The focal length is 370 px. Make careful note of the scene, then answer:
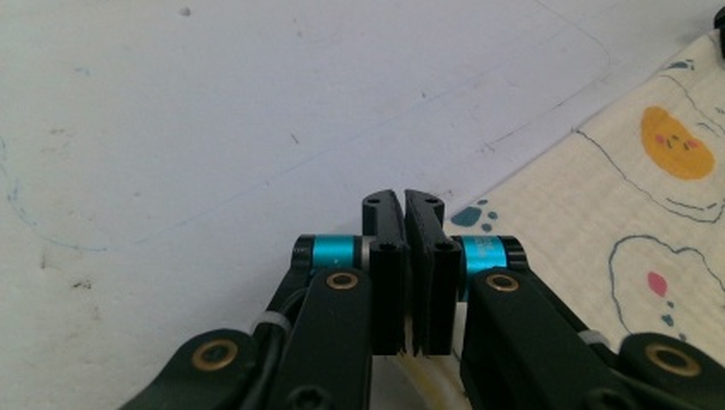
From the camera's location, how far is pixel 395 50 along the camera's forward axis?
0.19 metres

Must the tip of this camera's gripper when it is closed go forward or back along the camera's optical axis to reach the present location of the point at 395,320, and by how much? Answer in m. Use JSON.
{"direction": "back", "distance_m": 0.035}

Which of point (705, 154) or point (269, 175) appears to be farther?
point (705, 154)

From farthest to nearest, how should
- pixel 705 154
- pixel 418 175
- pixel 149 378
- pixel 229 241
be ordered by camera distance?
pixel 705 154
pixel 418 175
pixel 229 241
pixel 149 378

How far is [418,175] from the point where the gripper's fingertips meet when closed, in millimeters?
41

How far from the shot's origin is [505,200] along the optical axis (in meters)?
0.15

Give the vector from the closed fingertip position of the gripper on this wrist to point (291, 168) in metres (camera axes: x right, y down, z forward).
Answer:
(-0.037, -0.022, 0.029)

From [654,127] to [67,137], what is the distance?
0.835ft

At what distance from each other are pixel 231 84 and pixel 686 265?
0.20 metres

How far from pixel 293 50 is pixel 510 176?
0.387 ft

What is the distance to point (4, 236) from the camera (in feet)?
0.38

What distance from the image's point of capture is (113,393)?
9.6 centimetres

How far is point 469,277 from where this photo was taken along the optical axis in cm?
8.0

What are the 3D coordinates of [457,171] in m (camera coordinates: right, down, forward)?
(0.038, -0.014, 0.151)

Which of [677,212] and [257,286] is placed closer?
[257,286]

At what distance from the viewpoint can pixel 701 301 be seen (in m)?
0.13

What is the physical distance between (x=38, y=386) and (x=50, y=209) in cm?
5.6

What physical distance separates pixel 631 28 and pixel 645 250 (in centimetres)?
17.2

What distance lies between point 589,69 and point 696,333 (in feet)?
0.48

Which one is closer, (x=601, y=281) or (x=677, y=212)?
(x=601, y=281)

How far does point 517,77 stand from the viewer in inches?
7.51

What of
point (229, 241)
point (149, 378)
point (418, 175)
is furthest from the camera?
point (418, 175)

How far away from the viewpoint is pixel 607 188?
0.511 ft

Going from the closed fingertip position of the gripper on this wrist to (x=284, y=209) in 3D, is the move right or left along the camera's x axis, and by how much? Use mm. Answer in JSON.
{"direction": "left", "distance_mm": 37}

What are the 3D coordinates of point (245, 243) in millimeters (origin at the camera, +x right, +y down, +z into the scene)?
(-39, 13, 123)

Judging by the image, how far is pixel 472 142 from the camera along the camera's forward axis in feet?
0.53

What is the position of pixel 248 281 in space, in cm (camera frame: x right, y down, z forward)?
(-3.6, 2.4, 11.7)
